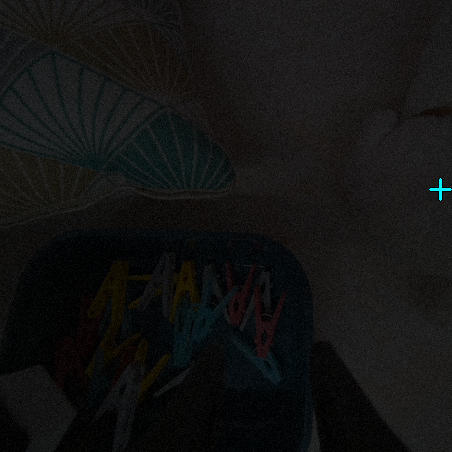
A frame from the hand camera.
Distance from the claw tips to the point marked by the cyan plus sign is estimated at 150 millimetres.
